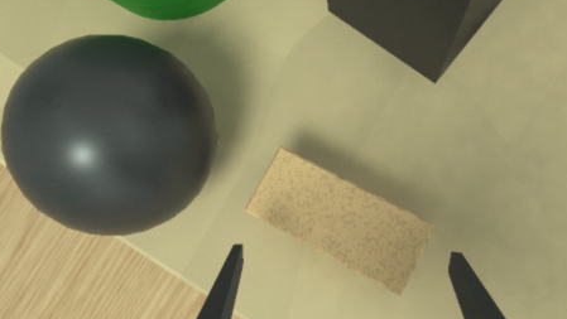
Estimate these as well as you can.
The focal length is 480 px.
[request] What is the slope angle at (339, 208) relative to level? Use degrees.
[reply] 0
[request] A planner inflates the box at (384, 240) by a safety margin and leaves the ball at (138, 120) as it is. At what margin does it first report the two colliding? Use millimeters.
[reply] 16
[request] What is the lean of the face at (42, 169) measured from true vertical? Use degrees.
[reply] 54
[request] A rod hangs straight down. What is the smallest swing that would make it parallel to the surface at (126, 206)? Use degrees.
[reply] 27
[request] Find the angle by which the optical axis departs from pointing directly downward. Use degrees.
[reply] 15
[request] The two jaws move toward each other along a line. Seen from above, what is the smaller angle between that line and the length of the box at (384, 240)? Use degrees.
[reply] 27
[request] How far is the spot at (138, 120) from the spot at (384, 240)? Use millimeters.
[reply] 84
